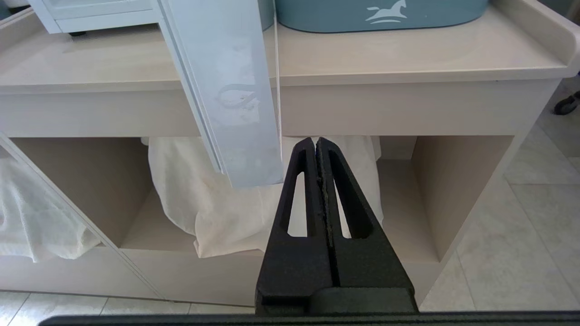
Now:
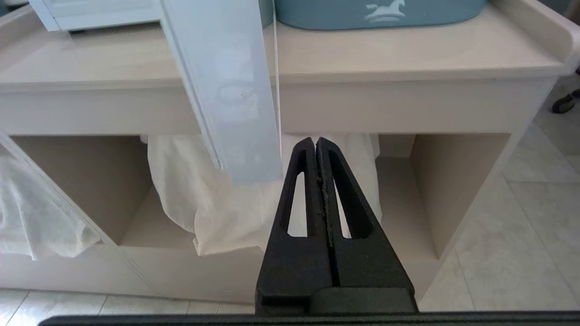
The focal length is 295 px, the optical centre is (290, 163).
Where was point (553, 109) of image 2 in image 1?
[555, 111]
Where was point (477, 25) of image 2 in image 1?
[479, 27]
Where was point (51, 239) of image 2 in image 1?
[52, 241]
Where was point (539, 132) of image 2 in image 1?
[541, 134]
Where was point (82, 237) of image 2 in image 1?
[82, 239]
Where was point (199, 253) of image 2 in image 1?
[200, 256]
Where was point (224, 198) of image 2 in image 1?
[225, 200]
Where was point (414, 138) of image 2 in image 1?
[416, 140]
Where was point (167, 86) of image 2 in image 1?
[168, 89]
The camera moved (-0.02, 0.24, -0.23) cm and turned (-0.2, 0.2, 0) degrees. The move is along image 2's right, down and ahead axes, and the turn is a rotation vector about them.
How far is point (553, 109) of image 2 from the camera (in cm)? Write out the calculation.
Match in image 1: (555, 111)
Lens distortion: small
Corrected for the turn = (555, 111) rotated by (0.2, -0.2, 0) degrees = (553, 110)
Parallax in y = 110 - 109 = 1 px, too small to triangulate
Depth ≈ 158.4 cm
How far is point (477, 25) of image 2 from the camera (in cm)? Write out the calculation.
Match in image 1: (479, 27)
Lens distortion: small
Corrected for the turn = (479, 27) rotated by (0.2, -0.2, 0) degrees = (478, 26)
Parallax in x = 478 - 477 = 1 px, too small to triangulate
Depth ≈ 41.5 cm
